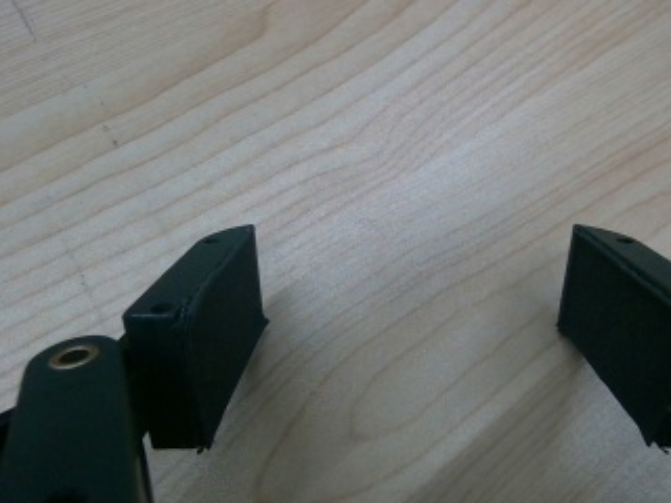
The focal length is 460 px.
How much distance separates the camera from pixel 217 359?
0.242 ft

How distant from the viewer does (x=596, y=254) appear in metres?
0.077

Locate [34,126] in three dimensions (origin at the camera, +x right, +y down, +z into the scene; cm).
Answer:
(-8.6, -3.6, 13.8)

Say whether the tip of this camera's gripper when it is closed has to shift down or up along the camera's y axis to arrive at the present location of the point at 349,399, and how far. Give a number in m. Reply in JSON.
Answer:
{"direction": "down", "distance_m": 0.024}

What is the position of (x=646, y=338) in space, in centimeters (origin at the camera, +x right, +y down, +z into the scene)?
(4.8, 1.3, 6.5)

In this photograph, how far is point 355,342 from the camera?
101 mm

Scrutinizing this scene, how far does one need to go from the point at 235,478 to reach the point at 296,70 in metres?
0.113

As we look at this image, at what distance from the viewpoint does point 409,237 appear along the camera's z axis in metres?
0.112

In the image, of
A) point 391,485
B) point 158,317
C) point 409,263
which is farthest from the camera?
point 409,263

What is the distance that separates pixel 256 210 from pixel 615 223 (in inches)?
3.62

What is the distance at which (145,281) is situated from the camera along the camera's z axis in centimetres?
11.3

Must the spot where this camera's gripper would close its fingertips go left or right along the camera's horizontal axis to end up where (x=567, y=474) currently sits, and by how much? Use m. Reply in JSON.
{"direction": "right", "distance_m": 0.025}

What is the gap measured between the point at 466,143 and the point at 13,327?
12.0cm

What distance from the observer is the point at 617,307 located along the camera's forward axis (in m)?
0.072

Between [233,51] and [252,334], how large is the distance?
0.099m

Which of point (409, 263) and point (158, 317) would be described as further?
point (409, 263)

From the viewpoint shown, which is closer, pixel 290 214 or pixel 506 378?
pixel 506 378

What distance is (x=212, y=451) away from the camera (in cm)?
9.4

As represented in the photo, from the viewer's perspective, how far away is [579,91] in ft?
0.429

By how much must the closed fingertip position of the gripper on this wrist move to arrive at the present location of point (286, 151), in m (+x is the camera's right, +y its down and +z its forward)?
(-0.034, -0.035, 0.015)

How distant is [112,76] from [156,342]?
0.114 m

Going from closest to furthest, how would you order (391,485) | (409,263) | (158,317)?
1. (158,317)
2. (391,485)
3. (409,263)

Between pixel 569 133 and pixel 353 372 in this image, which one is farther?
pixel 569 133

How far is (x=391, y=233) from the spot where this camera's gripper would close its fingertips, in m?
0.014

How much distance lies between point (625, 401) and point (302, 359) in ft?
0.205

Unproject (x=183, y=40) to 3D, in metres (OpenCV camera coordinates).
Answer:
(-0.049, -0.068, 0.152)

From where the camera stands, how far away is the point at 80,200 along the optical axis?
125 millimetres
